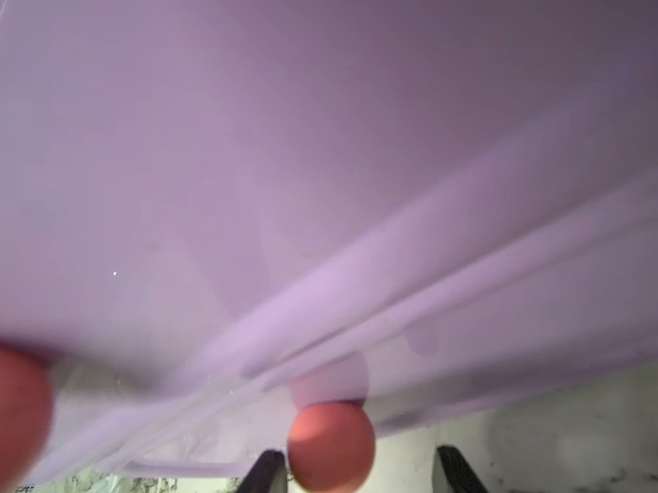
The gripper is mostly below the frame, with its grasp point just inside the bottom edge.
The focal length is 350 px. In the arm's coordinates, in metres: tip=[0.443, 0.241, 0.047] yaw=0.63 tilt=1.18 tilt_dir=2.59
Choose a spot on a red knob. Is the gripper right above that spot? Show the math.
Red knob: pixel (330, 447)
Where the gripper would land: (359, 472)
Offset right in the picture: about 0.001 m
Offset up in the picture: about 0.005 m
Picture right, in the arm's axes = (cos(yaw), sin(yaw)) = (cos(0.63), sin(0.63)) = (0.808, 0.589)
Picture up, in the arm's axes = (-sin(yaw), cos(yaw)) = (-0.589, 0.808)
Move = offset right * picture right + offset up * picture up = 0.001 * (0.808, 0.589) + 0.005 * (-0.589, 0.808) = (-0.002, 0.005) m
Target = tip + move = (0.443, 0.241) + (-0.002, 0.005) = (0.441, 0.246) m
Length of the move = sqrt((-0.002)^2 + 0.005^2) = 0.005 m
Lined up (within 0.02 m)? 0.005 < 0.02, so yes
